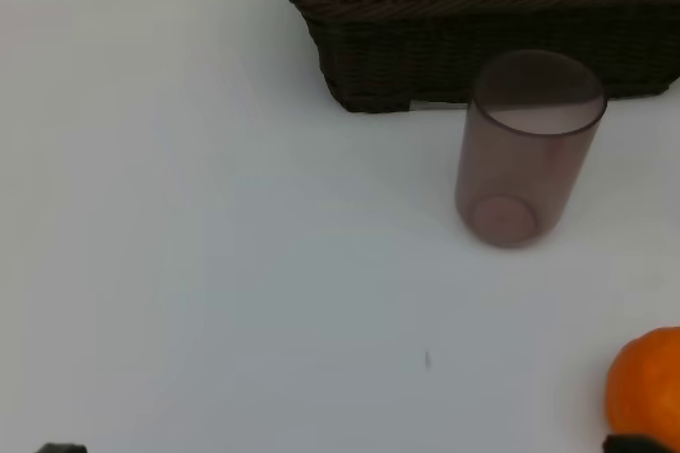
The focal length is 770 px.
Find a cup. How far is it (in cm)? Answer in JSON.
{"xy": [526, 149], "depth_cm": 39.8}
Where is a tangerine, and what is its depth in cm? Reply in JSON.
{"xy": [674, 393], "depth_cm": 35.8}
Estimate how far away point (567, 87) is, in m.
0.404
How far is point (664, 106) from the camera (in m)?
0.545
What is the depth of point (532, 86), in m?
0.407
